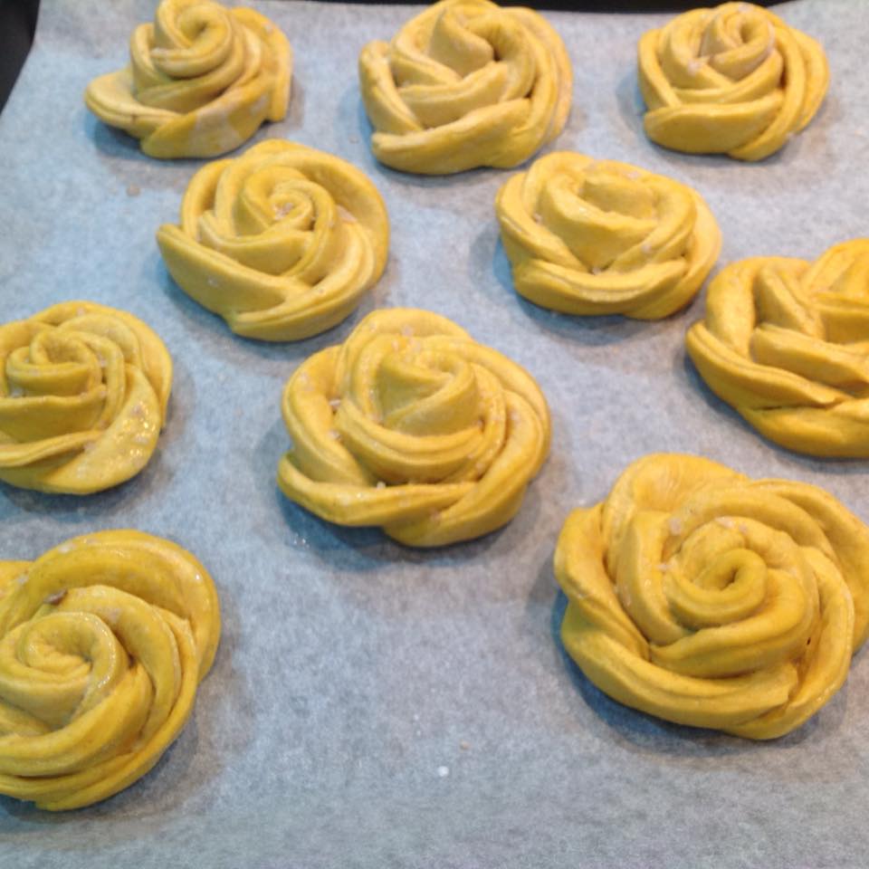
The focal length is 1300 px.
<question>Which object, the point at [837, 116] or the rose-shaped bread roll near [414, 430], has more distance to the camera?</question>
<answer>The point at [837, 116]</answer>
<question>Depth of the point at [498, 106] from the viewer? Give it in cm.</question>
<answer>47.1 centimeters</answer>
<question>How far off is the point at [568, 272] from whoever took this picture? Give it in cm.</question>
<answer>43.5 centimeters</answer>
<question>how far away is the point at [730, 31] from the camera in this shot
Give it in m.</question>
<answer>0.486 meters</answer>
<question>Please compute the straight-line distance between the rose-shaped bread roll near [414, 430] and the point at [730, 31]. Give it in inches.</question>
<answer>8.4 inches</answer>
